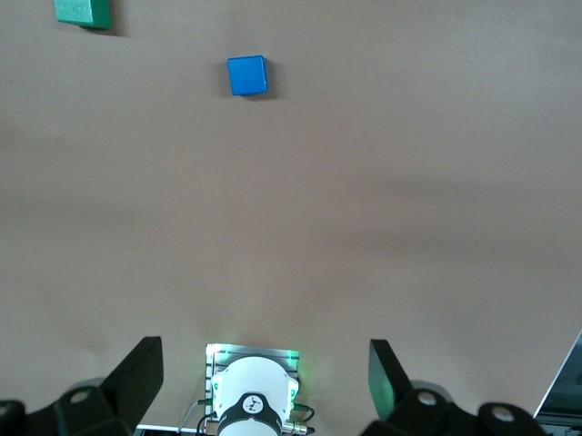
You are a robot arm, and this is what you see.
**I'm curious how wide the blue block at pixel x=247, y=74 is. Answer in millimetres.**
55

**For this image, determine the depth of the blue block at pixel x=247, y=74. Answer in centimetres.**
49.2

